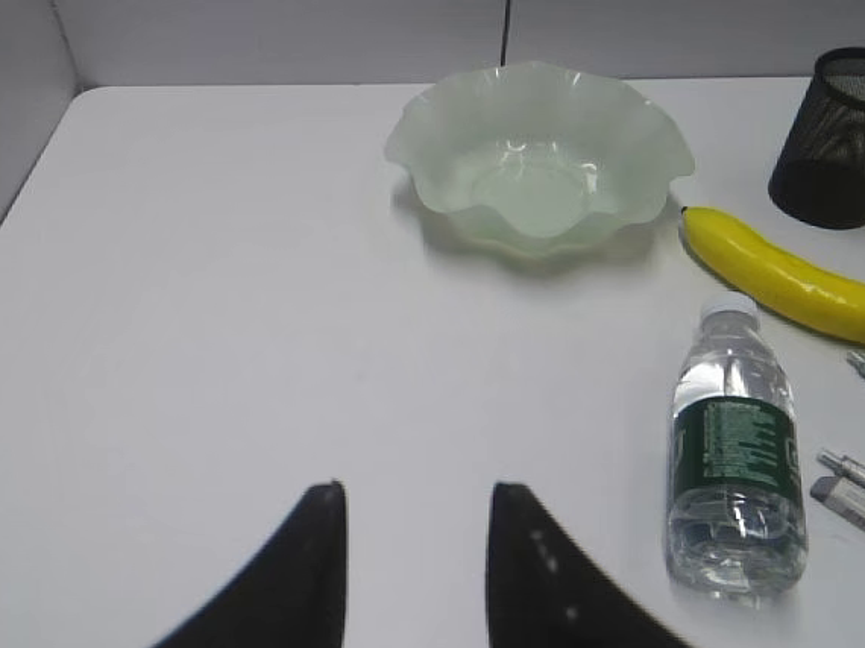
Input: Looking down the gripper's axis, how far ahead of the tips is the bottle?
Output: About 19.9 centimeters.
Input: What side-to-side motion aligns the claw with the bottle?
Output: About 14.6 centimeters to the right.
